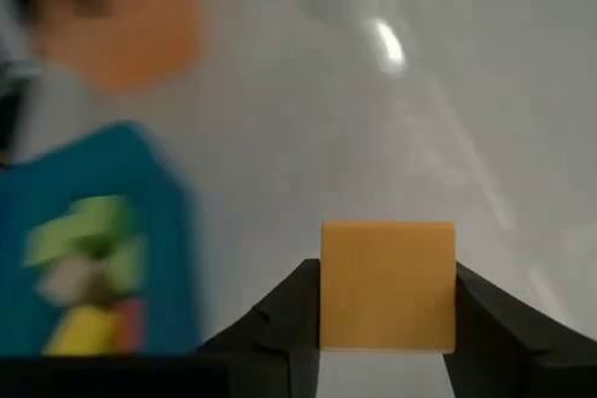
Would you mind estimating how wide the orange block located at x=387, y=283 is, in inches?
1.2 in
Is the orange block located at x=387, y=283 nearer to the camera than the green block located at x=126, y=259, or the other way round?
The orange block
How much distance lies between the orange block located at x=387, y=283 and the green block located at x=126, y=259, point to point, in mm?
205 mm
